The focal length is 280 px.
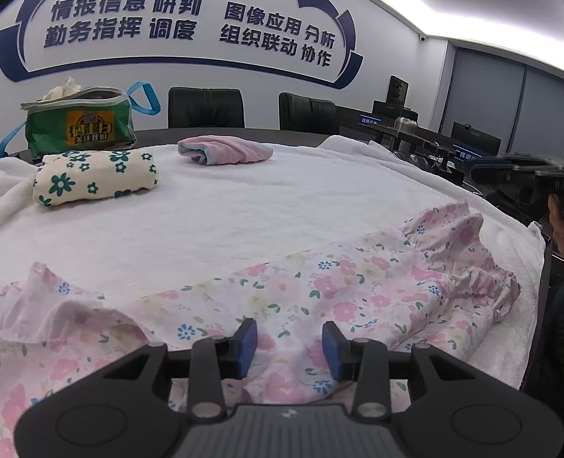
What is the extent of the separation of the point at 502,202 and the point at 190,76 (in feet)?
8.194

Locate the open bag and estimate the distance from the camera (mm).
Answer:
[80,118], 469 mm

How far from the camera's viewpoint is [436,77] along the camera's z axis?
3.353 metres

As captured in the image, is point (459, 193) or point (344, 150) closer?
point (459, 193)

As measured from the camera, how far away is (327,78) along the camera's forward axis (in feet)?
9.679

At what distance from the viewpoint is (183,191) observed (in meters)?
0.352

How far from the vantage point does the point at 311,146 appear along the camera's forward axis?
825 millimetres

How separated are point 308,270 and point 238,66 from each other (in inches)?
108.62

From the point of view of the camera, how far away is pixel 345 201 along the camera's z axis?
1.340 feet

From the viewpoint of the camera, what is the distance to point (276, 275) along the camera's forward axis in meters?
0.188

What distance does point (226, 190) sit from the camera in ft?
1.229

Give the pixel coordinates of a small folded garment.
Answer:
[224, 149]

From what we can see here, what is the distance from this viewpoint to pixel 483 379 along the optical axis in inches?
2.17

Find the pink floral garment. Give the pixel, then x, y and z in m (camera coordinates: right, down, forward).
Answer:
(328, 290), at (0.030, 0.040, 0.178)

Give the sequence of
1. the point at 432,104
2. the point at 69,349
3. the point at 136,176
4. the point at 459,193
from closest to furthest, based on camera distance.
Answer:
the point at 69,349
the point at 136,176
the point at 459,193
the point at 432,104

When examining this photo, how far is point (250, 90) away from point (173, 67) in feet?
2.669

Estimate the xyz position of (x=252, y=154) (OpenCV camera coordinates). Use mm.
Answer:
(-56, -143, 524)

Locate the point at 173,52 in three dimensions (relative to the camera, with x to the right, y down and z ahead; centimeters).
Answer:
(-95.6, -158.5, 198.7)

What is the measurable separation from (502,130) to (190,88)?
3.957 metres

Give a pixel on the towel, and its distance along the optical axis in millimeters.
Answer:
(233, 215), 308 millimeters

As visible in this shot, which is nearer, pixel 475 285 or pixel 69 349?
pixel 69 349
